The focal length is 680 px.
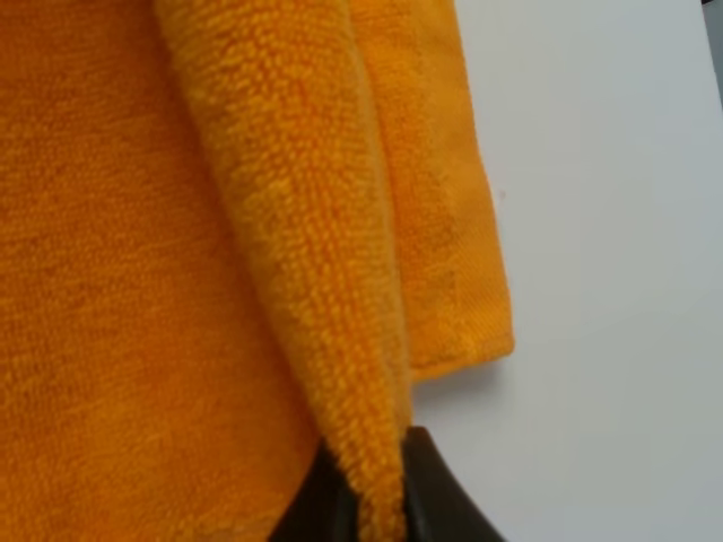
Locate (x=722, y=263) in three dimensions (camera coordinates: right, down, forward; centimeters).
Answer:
(13.4, -0.5, 25.5)

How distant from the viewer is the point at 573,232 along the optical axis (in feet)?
0.73

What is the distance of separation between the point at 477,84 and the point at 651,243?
0.09 m

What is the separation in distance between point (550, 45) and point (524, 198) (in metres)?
0.05

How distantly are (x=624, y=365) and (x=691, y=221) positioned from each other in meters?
0.06

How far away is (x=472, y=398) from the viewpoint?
8.21 inches

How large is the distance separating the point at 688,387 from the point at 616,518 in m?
0.06

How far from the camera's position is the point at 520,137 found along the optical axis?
212 mm

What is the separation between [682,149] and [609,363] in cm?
8.0

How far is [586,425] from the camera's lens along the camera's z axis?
23.0 cm

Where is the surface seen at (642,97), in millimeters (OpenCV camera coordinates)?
(96, -61, 233)

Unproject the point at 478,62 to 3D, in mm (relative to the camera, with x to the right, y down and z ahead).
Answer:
(35, -63, 203)

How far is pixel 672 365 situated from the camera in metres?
0.25

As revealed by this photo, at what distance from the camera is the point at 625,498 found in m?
0.24

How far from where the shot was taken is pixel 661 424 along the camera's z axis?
0.805 ft

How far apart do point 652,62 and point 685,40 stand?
0.02 m

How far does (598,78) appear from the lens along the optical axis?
0.736 ft

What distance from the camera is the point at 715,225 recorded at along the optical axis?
0.826 ft
